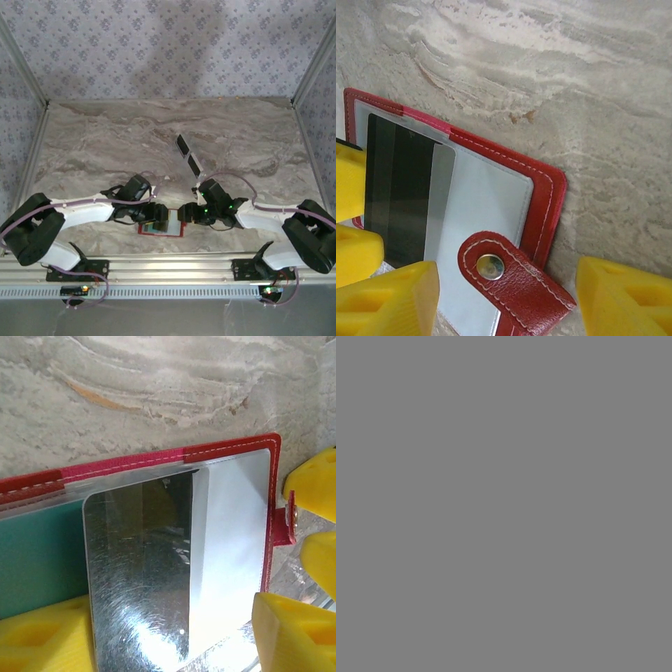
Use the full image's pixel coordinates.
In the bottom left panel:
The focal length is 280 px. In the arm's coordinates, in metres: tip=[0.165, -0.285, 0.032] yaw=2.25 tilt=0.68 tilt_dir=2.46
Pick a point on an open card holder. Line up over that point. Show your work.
Open card holder: pixel (124, 465)
Where the gripper would land: (171, 600)
Gap right in the image: about -0.007 m
Gap up in the image: about 0.047 m
Image right, in the arm's axes = (cos(yaw), sin(yaw)) = (cos(2.25), sin(2.25)) = (-0.628, 0.778)
Image up, in the arm's axes = (-sin(yaw), cos(yaw)) = (-0.778, -0.628)
Move = gap right * image right + gap up * image up = -0.007 * (-0.628, 0.778) + 0.047 * (-0.778, -0.628) = (-0.032, -0.035) m
New position = tip + move = (0.165, -0.285) + (-0.032, -0.035) = (0.133, -0.320) m
Length of the move = sqrt((-0.032)^2 + (-0.035)^2) = 0.047 m
Lined up already (within 0.02 m)? 0.047 >= 0.02, so no
